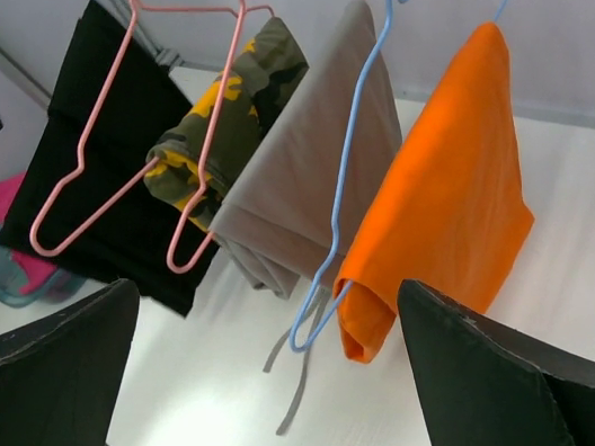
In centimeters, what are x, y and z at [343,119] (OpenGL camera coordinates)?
(4.7, 10.8, -46.7)

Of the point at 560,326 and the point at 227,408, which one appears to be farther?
the point at 227,408

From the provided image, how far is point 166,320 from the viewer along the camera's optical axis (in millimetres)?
691

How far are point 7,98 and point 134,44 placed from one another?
503mm

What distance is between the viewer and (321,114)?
441 mm

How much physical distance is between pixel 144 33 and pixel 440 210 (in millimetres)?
922

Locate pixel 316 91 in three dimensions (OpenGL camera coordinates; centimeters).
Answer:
(1.8, 12.7, -42.8)

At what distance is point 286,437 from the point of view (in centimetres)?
54.8

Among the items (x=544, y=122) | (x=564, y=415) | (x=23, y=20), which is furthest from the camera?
(x=23, y=20)

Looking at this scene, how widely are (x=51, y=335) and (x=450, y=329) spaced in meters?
0.091

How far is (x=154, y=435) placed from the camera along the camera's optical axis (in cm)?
60.1

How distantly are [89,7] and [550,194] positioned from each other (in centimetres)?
60.4

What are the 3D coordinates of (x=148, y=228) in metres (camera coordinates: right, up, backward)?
(-0.177, -0.006, -0.515)

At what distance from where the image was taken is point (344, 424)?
53.6 centimetres

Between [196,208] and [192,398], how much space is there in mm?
297

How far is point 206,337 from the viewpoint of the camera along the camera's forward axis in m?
0.653

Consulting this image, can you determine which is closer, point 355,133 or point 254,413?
point 355,133

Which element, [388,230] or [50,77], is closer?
[388,230]

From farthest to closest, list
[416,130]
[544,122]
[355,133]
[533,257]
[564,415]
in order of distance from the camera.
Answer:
[544,122] → [533,257] → [355,133] → [416,130] → [564,415]

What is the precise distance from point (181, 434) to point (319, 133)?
0.443 meters

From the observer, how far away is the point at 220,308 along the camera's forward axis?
67.2 centimetres

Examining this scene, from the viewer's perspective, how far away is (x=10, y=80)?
0.799 metres

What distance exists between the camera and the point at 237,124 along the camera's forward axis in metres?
0.495
